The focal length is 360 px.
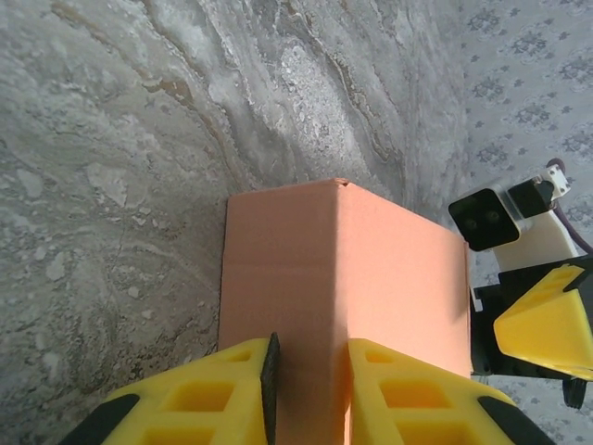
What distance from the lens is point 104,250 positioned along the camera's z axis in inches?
3.19

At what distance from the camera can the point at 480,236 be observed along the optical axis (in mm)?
251

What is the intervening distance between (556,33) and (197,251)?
713mm

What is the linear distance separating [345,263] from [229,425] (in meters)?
0.046

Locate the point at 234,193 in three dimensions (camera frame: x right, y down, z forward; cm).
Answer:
(-2.1, -1.0, 11.8)

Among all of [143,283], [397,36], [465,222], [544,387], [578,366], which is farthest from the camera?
[544,387]

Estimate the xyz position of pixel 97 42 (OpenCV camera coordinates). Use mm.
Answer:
(-46, -41, 81)

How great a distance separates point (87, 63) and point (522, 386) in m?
0.830

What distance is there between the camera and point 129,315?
0.280 ft

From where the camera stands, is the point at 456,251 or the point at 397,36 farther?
the point at 397,36

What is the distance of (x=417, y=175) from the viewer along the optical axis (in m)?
0.315

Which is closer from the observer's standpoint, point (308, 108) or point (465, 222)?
point (308, 108)

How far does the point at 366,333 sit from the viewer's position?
100 mm

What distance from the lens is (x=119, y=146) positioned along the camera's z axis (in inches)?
3.35

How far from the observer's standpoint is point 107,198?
82 millimetres

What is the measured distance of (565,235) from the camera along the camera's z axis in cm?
23.1

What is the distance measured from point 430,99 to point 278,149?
28.8 centimetres
